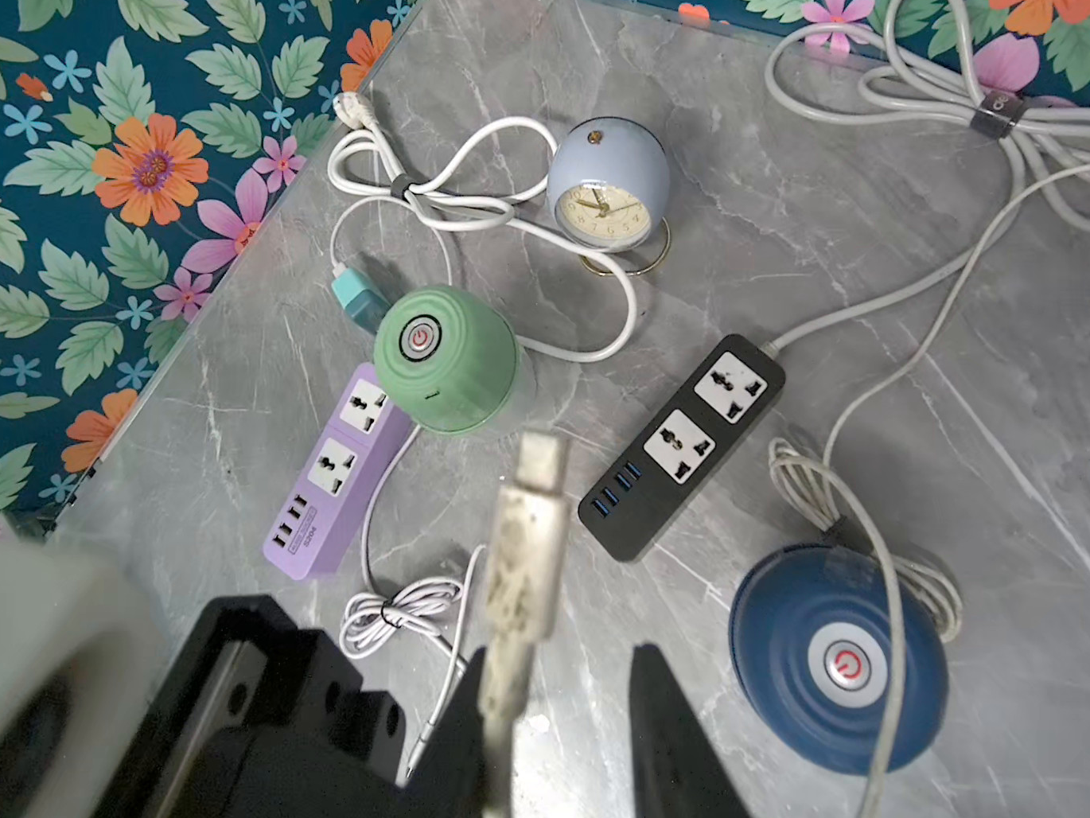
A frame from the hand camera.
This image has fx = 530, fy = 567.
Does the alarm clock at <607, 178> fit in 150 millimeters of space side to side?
Yes.
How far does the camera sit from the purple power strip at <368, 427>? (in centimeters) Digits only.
42.0
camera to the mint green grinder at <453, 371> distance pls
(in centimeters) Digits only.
32.0
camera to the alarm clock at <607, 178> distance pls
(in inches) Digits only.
13.9
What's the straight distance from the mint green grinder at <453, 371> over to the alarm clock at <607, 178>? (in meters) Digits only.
0.155
